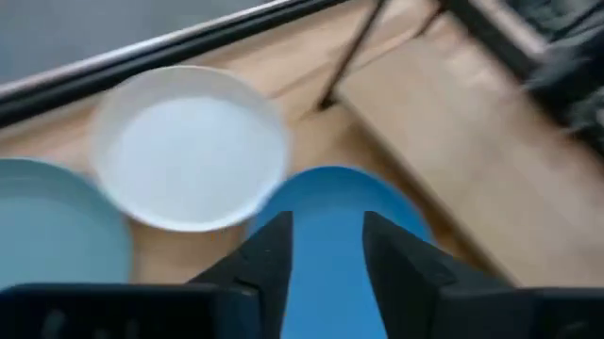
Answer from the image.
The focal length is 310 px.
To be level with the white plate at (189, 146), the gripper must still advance 21.3 cm.
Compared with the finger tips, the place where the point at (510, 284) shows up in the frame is lower.
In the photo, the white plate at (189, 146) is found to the left of the gripper.
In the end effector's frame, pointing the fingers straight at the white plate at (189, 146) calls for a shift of 13.2 cm to the left and 2.9 cm down.
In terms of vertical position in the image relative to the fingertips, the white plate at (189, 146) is further up.
